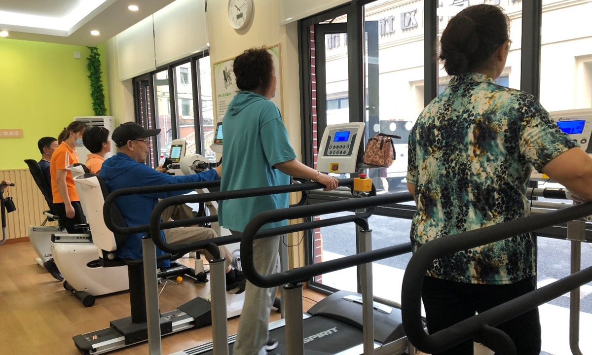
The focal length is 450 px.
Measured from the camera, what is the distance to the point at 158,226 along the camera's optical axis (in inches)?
76.7

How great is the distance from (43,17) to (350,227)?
5561 millimetres

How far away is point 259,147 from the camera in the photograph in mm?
2109

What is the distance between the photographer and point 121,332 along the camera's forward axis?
3.05 metres

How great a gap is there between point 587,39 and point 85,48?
7.52 metres

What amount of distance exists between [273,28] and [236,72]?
207 cm

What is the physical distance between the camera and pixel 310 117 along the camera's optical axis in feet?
13.3

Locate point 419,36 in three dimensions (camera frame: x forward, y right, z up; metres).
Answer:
(3.21, 0.88, 1.00)

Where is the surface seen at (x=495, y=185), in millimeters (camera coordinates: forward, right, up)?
(1089, 481, -20)

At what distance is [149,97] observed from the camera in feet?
23.6

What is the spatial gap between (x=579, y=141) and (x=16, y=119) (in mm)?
7595

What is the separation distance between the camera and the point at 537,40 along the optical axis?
245cm

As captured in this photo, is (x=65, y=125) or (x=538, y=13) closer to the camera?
(x=538, y=13)

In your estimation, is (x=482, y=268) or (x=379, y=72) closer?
(x=482, y=268)

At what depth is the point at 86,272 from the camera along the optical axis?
13.0 feet

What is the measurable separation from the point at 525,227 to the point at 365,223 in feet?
3.78

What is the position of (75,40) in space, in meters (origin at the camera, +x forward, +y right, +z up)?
(7.11, -3.48, 2.17)

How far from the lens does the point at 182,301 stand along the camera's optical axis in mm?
3918

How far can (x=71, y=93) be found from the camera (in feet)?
24.8

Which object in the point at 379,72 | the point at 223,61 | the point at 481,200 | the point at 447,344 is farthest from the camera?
the point at 223,61

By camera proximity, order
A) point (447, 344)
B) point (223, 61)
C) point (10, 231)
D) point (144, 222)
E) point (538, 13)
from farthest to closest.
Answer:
point (10, 231), point (223, 61), point (144, 222), point (538, 13), point (447, 344)

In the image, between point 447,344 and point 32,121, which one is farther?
point 32,121

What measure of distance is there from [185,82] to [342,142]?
4.02m
